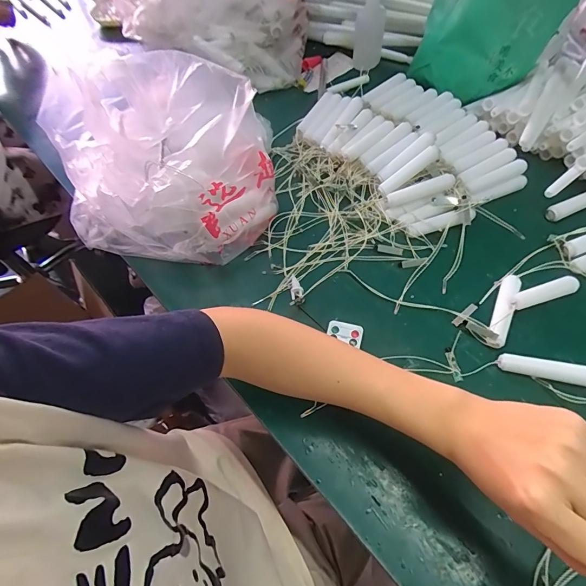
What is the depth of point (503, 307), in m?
0.394
